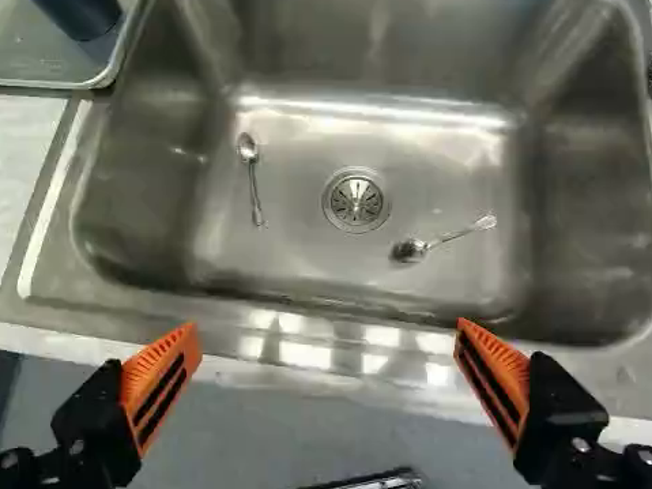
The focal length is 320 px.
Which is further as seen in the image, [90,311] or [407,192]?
[407,192]

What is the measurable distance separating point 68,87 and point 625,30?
0.58 m

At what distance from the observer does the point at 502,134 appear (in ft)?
1.69

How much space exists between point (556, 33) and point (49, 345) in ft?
2.13

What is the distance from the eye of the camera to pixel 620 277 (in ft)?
0.99

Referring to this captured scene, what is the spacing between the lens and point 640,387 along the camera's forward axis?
0.807 feet

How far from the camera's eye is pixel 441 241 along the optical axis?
485mm

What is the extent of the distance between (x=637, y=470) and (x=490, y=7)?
0.49 m

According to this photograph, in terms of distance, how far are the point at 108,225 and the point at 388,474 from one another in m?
1.07

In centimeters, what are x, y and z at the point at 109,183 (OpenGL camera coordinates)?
(-23.3, 6.6, -35.0)

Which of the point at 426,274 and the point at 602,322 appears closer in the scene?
the point at 602,322

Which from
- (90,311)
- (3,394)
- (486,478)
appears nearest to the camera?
(90,311)

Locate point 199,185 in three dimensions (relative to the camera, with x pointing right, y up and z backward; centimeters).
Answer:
(-19.3, 8.9, -49.9)

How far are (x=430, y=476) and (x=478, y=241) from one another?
2.938 feet

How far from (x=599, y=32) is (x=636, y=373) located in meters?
0.37

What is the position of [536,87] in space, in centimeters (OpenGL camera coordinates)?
(30.1, 22.3, -47.0)

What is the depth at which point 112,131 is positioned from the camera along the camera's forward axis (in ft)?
1.15

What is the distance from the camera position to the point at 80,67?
35.2 cm

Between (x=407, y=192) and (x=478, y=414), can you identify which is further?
(x=407, y=192)

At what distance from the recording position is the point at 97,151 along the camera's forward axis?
13.20 inches

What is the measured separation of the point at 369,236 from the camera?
1.626ft

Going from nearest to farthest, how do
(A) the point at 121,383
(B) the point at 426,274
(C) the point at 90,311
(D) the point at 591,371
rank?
(A) the point at 121,383, (D) the point at 591,371, (C) the point at 90,311, (B) the point at 426,274

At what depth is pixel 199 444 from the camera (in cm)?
104.4
